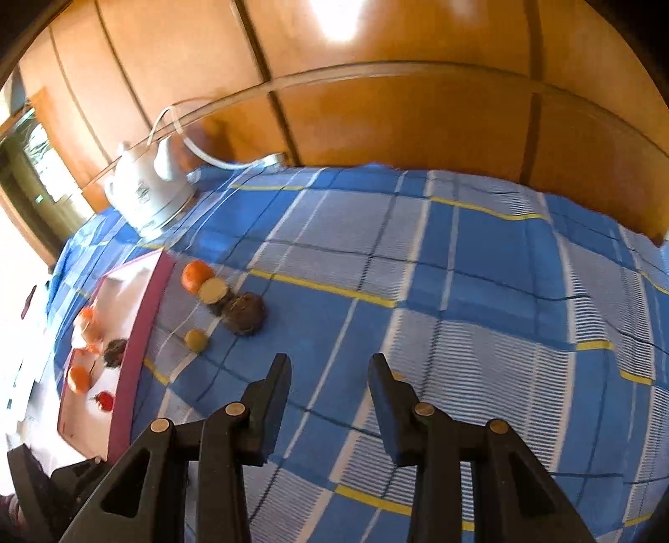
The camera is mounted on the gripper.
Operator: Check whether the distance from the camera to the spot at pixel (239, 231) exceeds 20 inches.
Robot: No.
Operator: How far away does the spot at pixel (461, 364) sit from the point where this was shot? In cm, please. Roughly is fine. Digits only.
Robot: 17
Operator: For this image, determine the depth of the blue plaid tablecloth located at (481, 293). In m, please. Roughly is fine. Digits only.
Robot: 0.20
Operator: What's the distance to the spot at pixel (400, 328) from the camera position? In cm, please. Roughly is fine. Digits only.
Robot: 20
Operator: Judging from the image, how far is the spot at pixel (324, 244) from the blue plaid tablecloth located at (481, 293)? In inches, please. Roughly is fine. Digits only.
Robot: 7
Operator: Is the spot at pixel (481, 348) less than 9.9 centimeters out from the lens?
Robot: No.
